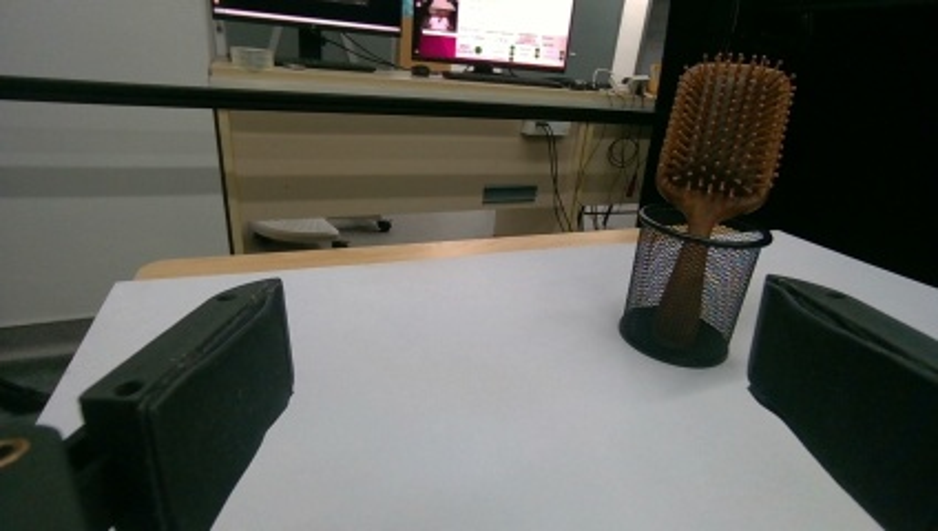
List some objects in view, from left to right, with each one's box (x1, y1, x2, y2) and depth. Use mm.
- black keyboard: [274, 58, 376, 73], 1410 mm
- computer monitor: [407, 0, 575, 73], 1743 mm
- black keyboard: [442, 71, 564, 88], 1785 mm
- white power outlet: [520, 119, 571, 137], 1601 mm
- black mesh pen holder: [619, 206, 772, 367], 329 mm
- brown wooden hairbrush: [655, 55, 794, 347], 354 mm

